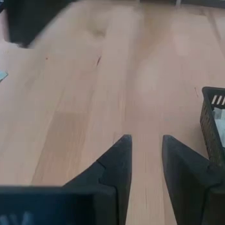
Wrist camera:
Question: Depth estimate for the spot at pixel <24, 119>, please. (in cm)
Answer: 28.1 cm

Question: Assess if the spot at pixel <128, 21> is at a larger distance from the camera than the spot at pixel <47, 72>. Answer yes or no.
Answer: yes

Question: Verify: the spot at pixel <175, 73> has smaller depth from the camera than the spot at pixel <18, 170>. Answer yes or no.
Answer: no

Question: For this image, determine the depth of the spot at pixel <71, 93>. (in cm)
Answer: 31.3 cm

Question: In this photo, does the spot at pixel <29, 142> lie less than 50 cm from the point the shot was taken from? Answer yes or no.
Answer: yes

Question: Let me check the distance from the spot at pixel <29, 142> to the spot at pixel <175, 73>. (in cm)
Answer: 25.2 cm

